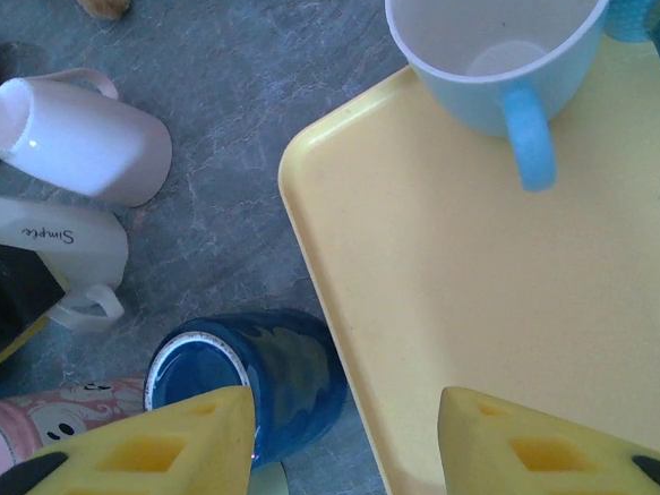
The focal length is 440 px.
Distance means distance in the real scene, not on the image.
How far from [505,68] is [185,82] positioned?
256mm

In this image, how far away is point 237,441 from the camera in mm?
81

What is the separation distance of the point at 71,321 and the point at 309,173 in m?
0.205

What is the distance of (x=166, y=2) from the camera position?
0.392 m

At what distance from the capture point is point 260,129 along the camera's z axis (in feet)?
1.085

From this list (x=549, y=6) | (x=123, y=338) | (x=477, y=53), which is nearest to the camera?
(x=549, y=6)

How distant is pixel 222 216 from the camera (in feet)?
1.107

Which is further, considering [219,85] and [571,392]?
[219,85]

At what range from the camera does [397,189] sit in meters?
0.275

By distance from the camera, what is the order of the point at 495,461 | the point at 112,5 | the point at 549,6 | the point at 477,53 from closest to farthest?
the point at 495,461
the point at 549,6
the point at 477,53
the point at 112,5

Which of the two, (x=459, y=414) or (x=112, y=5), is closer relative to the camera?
(x=459, y=414)

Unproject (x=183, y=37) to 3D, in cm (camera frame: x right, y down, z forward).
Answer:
(-12.5, -17.9, 37.7)

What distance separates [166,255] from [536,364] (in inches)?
10.91

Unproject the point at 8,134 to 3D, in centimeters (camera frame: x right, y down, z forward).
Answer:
(-20.9, -7.4, 29.3)

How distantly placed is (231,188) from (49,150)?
0.119 m

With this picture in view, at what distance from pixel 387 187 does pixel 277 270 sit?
96 millimetres

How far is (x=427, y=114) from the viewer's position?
27.1 cm

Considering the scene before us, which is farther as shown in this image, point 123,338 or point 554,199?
point 123,338

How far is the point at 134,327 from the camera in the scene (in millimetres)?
365

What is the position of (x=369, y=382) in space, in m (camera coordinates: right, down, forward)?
(0.024, 0.082, 0.269)

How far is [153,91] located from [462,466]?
15.67 inches

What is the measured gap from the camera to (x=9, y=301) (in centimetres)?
25.4

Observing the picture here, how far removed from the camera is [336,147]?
296 millimetres
